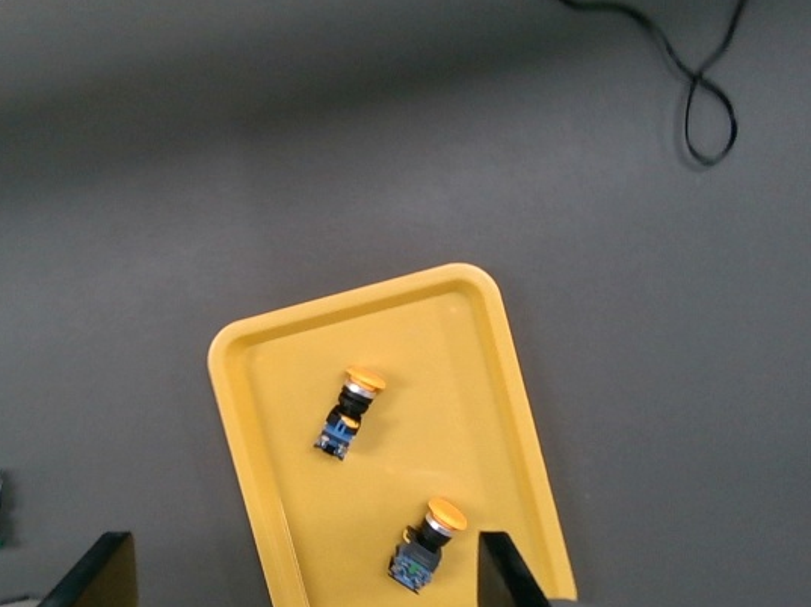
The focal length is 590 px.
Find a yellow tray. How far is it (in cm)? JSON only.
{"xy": [447, 431], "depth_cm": 53.5}
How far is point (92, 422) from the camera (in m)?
0.579
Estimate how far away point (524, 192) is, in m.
0.519
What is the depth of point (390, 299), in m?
0.516
